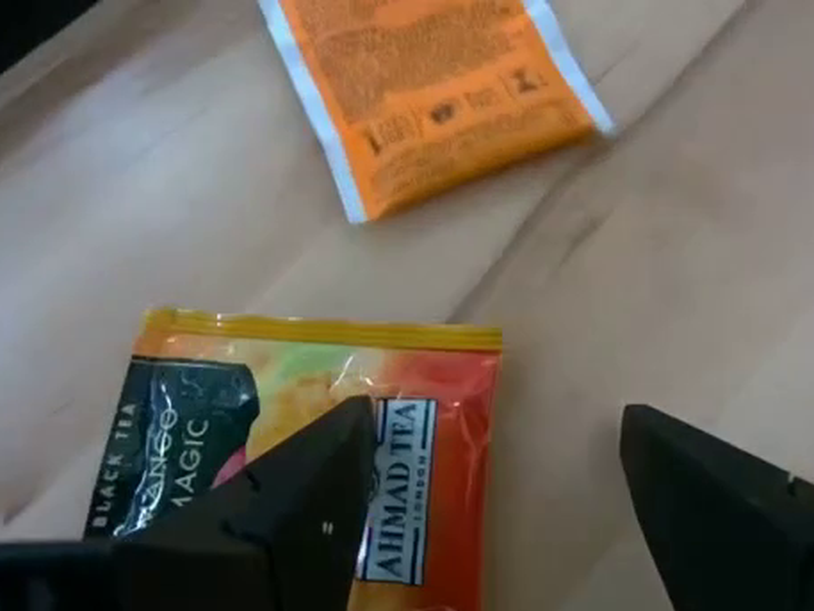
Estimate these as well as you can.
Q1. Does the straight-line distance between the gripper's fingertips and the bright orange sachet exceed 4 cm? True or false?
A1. true

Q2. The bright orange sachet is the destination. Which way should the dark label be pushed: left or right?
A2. right

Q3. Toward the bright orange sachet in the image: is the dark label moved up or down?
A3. up

